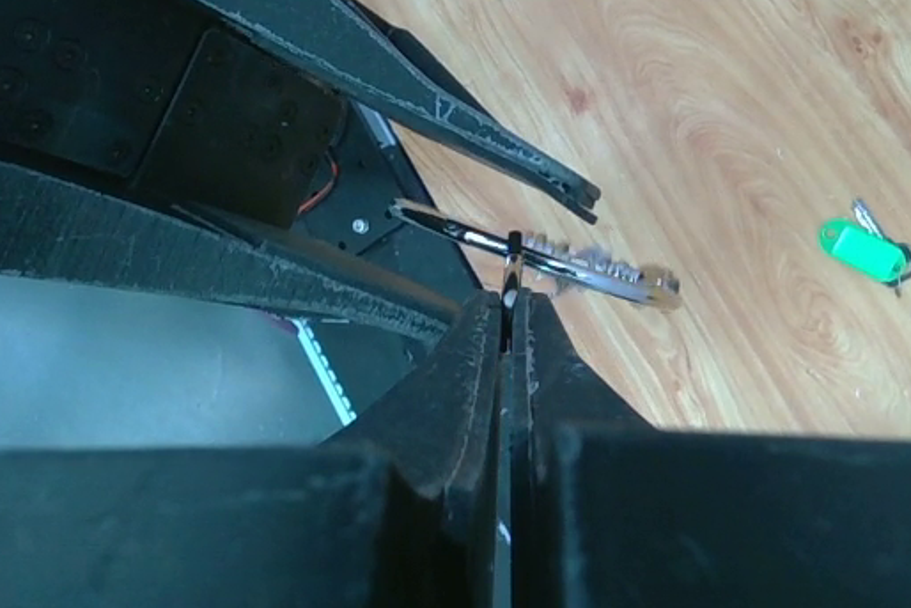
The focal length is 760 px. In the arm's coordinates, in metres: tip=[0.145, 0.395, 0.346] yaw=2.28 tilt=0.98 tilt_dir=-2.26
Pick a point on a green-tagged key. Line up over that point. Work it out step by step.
Green-tagged key: at (862, 252)
Going straight down, the gripper lands at: (637, 281)
Gap right in the image ≈ 0.128 m
Gap up in the image ≈ 0.015 m
Image right, in the arm's axes = (cos(yaw), sin(yaw)) = (cos(2.28), sin(2.28)) = (-0.651, 0.759)
Image up, in the arm's axes = (-sin(yaw), cos(yaw)) = (-0.759, -0.651)
Move = gap right × image right + gap up × image up = 0.128 × (-0.651, 0.759) + 0.015 × (-0.759, -0.651) = (-0.095, 0.087) m
New position = tip + move = (0.145, 0.395) + (-0.095, 0.087) = (0.050, 0.482) m
Length of the move = √((-0.095)² + 0.087²) = 0.129 m
Lined up to begin with (within 0.02 m)? 0.129 ≥ 0.02, so no
